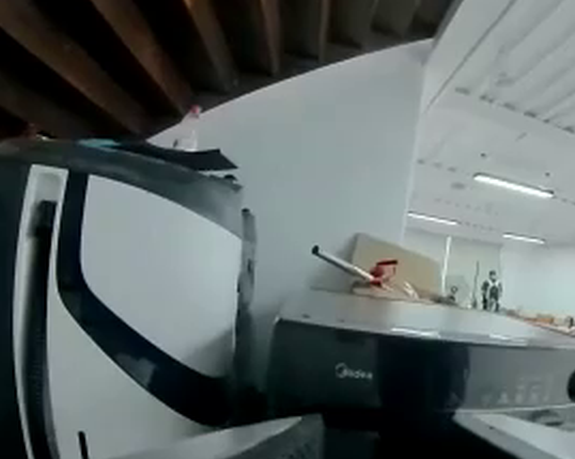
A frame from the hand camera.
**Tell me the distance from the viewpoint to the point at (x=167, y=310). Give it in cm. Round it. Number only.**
57

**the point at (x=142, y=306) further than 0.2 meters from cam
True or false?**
True

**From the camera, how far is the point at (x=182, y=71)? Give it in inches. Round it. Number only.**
68

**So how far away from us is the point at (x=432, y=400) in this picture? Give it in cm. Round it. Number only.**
35

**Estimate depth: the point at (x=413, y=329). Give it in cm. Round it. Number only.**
39

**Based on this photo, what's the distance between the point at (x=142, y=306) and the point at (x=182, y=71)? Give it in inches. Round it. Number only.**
61

